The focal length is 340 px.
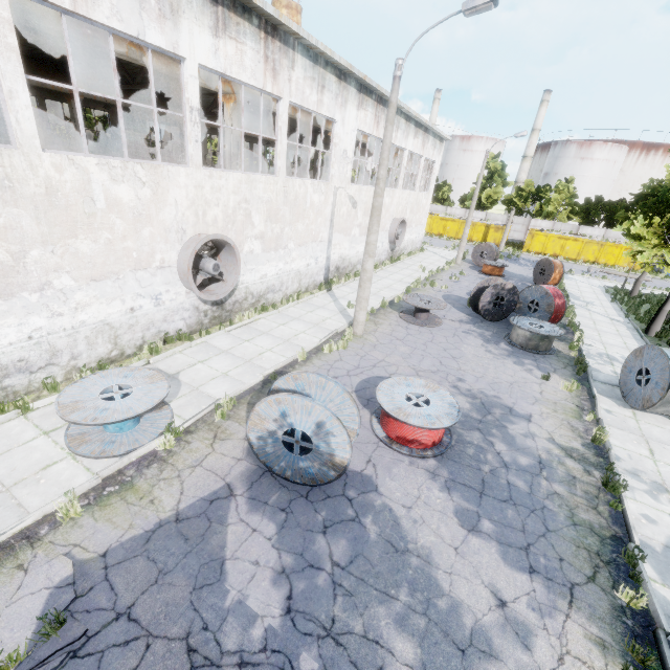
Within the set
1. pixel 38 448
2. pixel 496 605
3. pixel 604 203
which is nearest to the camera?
pixel 496 605

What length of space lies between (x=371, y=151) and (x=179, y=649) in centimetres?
3703

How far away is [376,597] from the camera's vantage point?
500cm

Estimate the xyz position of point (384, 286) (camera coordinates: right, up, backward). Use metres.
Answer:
(3.02, 2.96, -20.38)

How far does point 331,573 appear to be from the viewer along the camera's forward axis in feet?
17.2

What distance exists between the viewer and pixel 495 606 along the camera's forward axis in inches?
200

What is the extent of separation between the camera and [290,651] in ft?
14.2

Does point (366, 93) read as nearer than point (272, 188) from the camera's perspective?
No

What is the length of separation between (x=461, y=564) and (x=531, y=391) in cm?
725

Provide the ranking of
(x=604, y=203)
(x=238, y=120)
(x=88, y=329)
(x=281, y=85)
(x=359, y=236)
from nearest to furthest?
(x=88, y=329) → (x=281, y=85) → (x=238, y=120) → (x=359, y=236) → (x=604, y=203)

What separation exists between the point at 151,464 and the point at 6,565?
7.47 feet

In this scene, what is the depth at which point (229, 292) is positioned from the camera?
42.2ft

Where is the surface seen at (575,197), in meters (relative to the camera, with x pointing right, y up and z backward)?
(32.34, 18.53, -45.09)

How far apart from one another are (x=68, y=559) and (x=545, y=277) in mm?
28643

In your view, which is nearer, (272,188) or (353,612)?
(353,612)

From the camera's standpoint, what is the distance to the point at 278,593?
4.91 meters

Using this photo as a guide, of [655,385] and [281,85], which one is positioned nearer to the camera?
[655,385]

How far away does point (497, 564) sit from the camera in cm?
566

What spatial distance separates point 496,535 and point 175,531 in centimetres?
566

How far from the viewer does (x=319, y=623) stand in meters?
4.63

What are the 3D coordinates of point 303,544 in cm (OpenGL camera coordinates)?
(-53, -350, -559)

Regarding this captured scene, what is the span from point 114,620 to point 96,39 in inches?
538

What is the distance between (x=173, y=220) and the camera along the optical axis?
9.98m
